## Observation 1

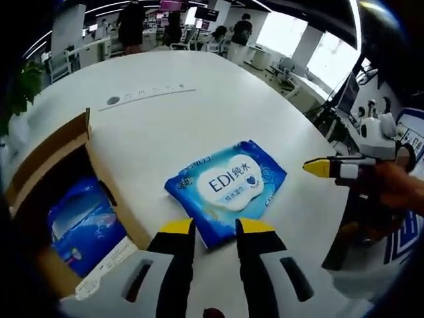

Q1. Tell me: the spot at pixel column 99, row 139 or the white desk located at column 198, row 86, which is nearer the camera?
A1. That's the spot at pixel column 99, row 139.

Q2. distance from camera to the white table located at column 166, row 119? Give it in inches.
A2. 11.1 inches, roughly.

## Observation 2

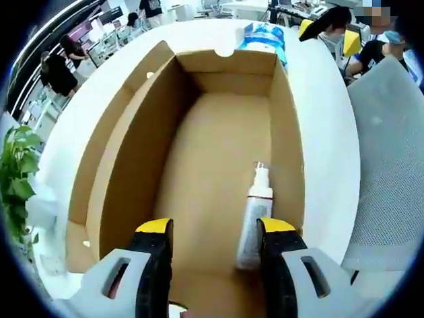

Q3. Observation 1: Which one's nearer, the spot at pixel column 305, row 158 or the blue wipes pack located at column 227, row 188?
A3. Closer: the blue wipes pack located at column 227, row 188

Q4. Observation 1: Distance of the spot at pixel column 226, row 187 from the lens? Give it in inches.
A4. Its depth is about 7.3 inches.

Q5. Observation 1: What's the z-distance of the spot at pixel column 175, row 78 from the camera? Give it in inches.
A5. The camera is 16.3 inches from the spot at pixel column 175, row 78.

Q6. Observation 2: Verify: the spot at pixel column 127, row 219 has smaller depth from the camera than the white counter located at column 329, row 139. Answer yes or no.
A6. Yes

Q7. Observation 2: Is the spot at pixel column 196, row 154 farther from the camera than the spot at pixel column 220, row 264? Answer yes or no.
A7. Yes

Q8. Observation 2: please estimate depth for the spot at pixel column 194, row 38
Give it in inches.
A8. It's 15.1 inches away.

